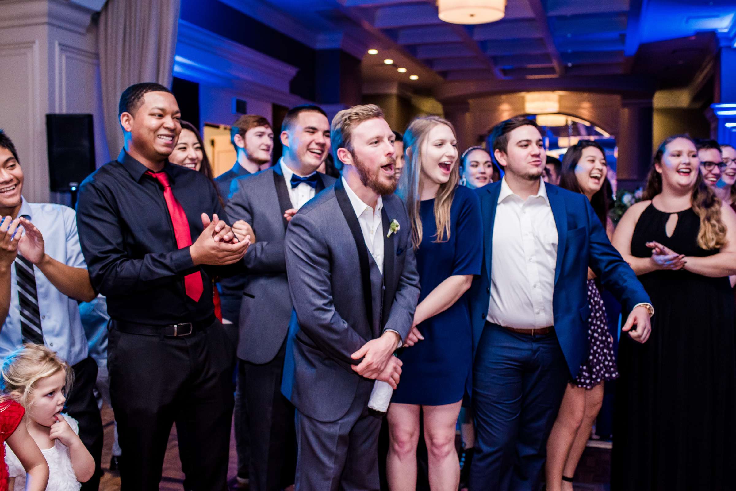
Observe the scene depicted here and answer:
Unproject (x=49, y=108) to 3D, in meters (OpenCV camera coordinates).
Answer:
(-2.39, -1.03, 4.64)

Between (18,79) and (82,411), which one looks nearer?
(82,411)

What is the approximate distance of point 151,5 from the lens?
4.95m

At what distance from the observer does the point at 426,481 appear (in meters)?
2.85

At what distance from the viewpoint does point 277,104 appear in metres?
8.19

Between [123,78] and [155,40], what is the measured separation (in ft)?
1.30

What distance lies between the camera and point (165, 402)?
2.12 metres

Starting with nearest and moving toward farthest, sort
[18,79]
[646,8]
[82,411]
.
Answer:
[82,411] → [18,79] → [646,8]

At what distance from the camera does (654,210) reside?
2850mm

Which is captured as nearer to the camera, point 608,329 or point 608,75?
point 608,329

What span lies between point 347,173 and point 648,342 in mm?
1605

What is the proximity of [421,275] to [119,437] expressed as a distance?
1261mm

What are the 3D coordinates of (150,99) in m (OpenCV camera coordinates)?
(-0.77, -0.51, 2.18)

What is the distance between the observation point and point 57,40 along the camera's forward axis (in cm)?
464

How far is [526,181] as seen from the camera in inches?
103

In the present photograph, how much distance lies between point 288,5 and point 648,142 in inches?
345

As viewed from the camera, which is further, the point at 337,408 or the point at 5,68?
the point at 5,68

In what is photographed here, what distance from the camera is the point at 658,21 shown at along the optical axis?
7.97m

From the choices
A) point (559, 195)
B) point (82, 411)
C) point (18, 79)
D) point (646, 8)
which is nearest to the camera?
point (82, 411)

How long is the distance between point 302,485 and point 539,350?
3.58ft

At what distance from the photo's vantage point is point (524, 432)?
2609mm

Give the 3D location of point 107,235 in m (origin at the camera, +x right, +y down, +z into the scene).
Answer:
(-0.87, -0.03, 2.06)

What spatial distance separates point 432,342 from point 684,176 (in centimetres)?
139
